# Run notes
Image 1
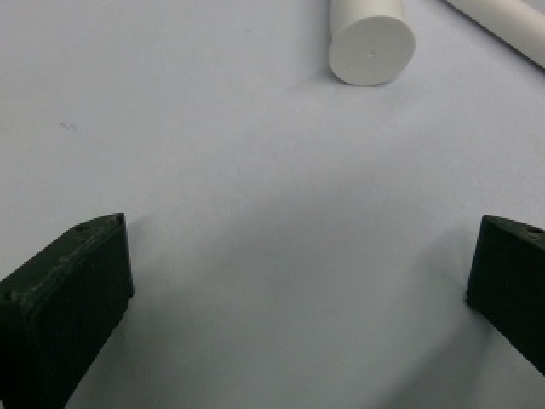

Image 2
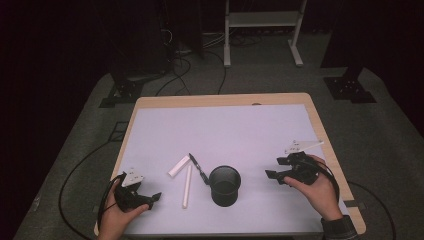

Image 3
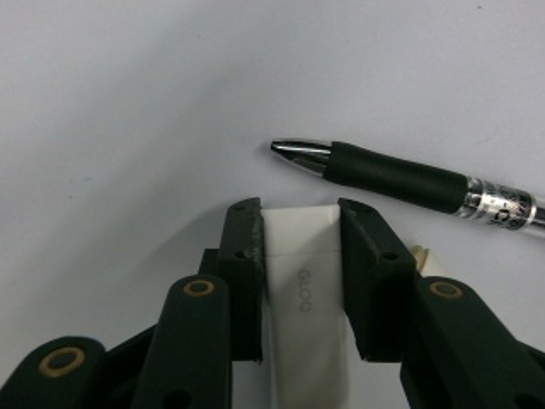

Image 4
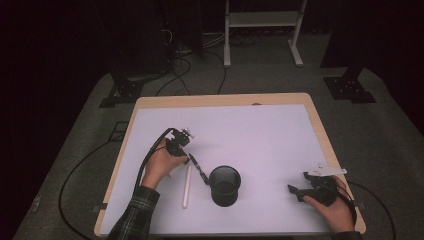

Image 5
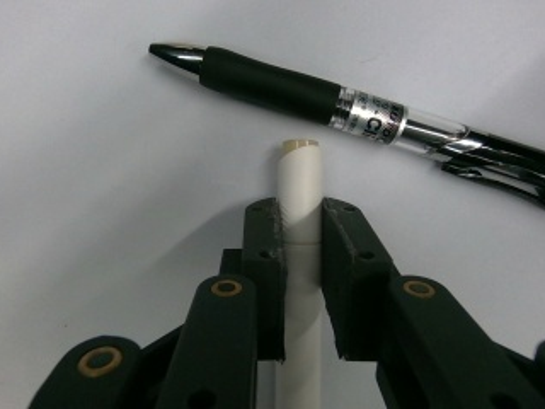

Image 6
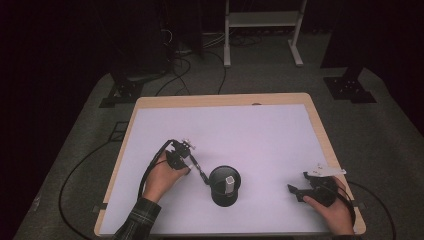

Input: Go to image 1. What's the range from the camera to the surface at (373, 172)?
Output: 114 mm
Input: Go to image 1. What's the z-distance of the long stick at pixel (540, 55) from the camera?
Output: 129 mm
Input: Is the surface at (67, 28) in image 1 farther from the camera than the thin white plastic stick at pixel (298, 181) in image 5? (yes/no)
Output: Yes
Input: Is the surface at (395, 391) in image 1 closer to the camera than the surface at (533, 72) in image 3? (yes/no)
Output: Yes
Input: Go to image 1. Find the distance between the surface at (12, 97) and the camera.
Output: 128 mm
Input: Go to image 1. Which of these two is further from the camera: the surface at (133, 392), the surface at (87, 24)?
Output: The surface at (87, 24)
